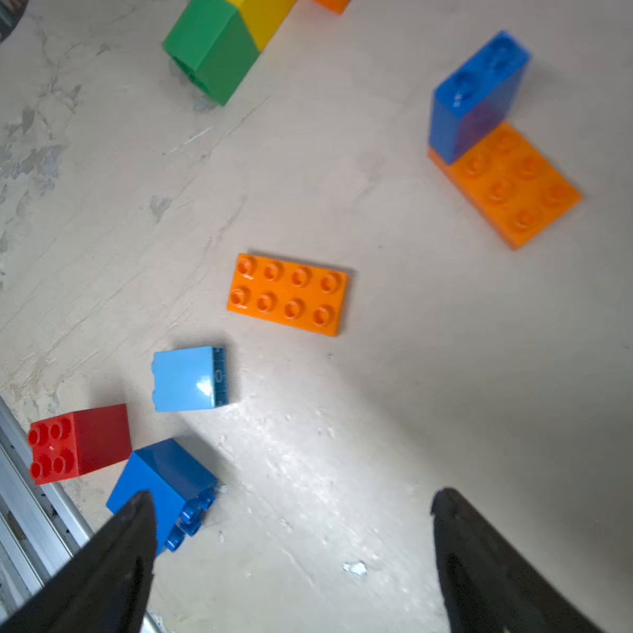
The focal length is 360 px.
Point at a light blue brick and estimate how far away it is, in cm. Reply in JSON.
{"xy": [186, 377], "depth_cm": 19.7}
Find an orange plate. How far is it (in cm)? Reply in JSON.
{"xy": [501, 164], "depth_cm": 16.6}
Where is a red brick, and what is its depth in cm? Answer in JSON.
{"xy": [79, 444], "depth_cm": 19.0}
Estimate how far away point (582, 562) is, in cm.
14.9
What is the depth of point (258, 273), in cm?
19.7
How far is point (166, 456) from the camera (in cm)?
19.6
